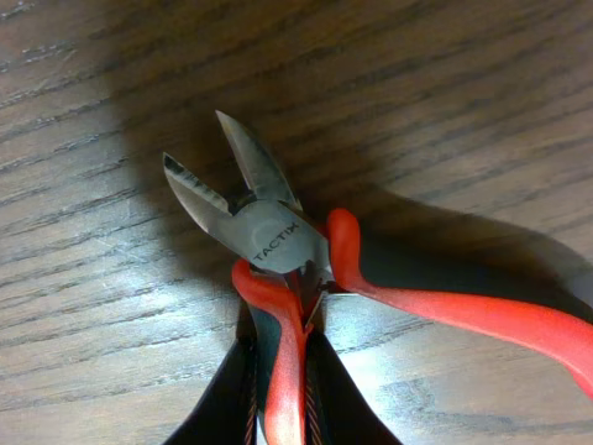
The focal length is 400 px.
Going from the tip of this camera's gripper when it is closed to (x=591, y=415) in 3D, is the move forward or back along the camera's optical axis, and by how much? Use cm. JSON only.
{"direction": "forward", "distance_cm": 2.1}

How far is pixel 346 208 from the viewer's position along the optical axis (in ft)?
0.247

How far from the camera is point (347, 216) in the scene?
0.074 metres

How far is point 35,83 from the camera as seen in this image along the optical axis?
0.060 m

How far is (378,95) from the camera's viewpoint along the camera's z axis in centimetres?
6.5

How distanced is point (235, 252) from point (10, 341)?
5.9 centimetres

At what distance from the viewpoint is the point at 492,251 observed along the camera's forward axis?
0.271 ft

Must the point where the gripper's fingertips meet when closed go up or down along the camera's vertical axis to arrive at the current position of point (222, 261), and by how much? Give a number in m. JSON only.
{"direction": "up", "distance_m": 0.027}

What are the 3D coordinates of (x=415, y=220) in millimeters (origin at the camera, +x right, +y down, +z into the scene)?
(23, 0, 78)

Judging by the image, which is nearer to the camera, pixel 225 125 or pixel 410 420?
pixel 225 125

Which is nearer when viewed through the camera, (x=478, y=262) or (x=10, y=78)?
(x=10, y=78)

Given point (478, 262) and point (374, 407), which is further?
point (374, 407)

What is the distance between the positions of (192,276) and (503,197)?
6.2 cm

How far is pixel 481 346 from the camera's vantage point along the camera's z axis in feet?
0.321

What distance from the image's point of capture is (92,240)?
76mm

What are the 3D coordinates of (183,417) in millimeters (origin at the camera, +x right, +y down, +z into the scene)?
(-31, 53, 107)

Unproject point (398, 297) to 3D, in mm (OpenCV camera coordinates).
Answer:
(20, 15, 79)

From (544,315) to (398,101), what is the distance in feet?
0.180

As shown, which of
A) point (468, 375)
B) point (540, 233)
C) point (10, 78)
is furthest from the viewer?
point (468, 375)

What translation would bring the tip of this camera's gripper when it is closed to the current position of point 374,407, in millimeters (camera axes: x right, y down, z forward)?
(27, 15, 14)

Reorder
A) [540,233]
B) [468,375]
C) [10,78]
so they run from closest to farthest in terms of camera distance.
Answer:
[10,78] < [540,233] < [468,375]

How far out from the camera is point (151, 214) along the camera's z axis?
0.073 metres

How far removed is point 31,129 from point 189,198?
2.8cm

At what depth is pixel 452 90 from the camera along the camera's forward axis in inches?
2.56

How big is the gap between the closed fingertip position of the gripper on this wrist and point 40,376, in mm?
58

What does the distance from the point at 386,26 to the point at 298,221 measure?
3.4cm

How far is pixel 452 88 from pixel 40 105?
0.217 feet
